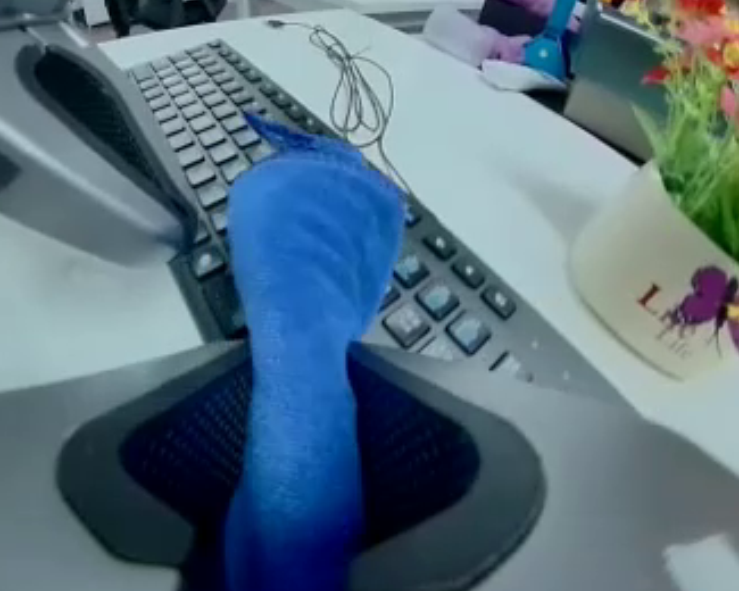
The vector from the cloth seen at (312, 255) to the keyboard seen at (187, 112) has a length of 7.0 inches.
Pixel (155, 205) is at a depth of 3.7 inches.
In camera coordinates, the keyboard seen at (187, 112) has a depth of 7.7 inches.
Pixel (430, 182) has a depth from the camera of 9.4 inches.
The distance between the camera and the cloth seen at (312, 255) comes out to 4.4 inches.
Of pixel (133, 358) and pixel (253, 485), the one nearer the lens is pixel (253, 485).
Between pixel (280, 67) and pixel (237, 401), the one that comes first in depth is pixel (237, 401).
